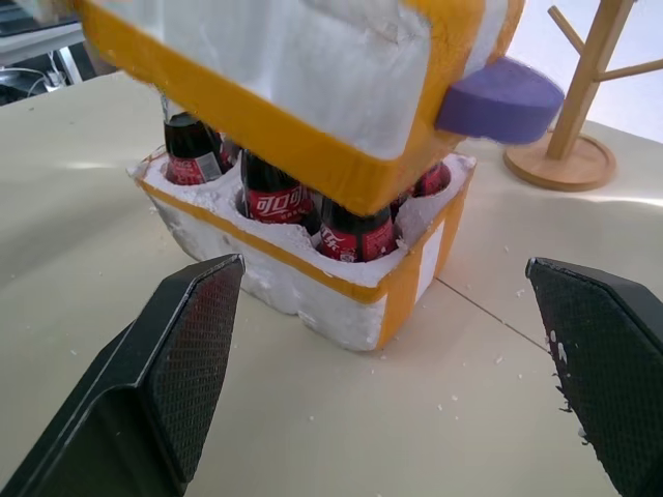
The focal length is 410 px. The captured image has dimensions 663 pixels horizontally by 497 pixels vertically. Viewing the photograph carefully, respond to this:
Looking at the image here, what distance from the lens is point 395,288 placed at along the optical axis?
0.275 m

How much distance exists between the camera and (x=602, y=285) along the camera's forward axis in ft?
0.250

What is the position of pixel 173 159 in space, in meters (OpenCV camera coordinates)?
(-0.127, -0.073, 0.339)

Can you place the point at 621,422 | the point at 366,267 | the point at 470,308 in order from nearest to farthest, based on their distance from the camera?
the point at 621,422 → the point at 366,267 → the point at 470,308

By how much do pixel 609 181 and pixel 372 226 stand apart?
39.9 centimetres

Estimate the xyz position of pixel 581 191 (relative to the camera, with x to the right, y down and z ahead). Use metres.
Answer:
(0.303, -0.068, 0.479)

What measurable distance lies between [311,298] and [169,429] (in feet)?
0.772

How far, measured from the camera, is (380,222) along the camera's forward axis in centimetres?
25.8

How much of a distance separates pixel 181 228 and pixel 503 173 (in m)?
0.387

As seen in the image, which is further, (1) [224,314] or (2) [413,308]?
(2) [413,308]

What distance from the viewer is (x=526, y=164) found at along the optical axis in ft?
1.652

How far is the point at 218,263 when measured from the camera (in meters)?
0.092

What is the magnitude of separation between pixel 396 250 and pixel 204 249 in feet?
0.561

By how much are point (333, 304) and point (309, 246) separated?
0.043 m

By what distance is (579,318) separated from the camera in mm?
81

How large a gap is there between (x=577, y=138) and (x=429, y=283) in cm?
36.2

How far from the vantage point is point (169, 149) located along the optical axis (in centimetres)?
33.6

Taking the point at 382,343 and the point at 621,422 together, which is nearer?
the point at 621,422

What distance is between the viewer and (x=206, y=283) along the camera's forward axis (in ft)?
0.264

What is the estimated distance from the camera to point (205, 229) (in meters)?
0.327

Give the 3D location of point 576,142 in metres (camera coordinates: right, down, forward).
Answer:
(0.333, -0.141, 0.538)

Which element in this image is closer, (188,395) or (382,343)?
(188,395)

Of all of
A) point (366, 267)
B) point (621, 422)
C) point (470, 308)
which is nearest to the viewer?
point (621, 422)
